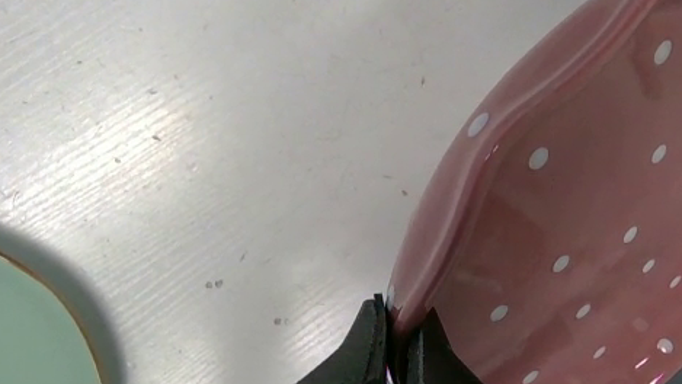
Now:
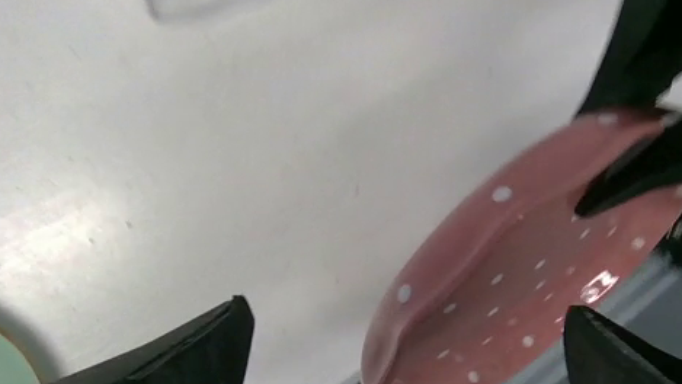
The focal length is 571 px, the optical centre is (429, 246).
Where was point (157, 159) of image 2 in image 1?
[181, 57]
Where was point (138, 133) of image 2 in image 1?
[155, 25]
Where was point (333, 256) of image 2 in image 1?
[397, 166]
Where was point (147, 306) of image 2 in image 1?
[188, 233]
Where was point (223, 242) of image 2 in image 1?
[267, 154]
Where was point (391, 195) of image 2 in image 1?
[465, 87]
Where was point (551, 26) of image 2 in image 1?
out of view
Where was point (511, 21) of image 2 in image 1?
out of view
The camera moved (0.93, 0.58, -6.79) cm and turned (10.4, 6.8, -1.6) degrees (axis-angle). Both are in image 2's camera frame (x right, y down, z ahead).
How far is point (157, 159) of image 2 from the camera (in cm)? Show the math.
In image 1: (181, 57)
Lens distortion: small
Corrected for the turn = (181, 57) rotated by (-10.4, -6.8, 1.6) degrees = (113, 151)
Parallax in x = 113 − 157 = -44 px
Pixels from centre = 113 − 429 = -316 px
Depth = (focal length × move right − pixels from centre × move ahead) / parallax = (571 × 0.93 − (-316) × (-6.79)) / (-44) = (531.03 − 2145.64) / (-44) = -1614.61 / (-44) = 36.7 cm
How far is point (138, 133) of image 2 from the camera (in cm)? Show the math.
In image 1: (155, 25)
Lens distortion: small
Corrected for the turn = (155, 25) rotated by (-10.4, -6.8, 1.6) degrees = (89, 119)
Parallax in x = 89 − 138 = -49 px
Pixels from centre = 89 − 429 = -340 px
Depth = (focal length × move right − pixels from centre × move ahead) / parallax = (571 × 0.93 − (-340) × (-6.79)) / (-49) = (531.03 − 2308.6) / (-49) = -1777.57 / (-49) = 36.3 cm
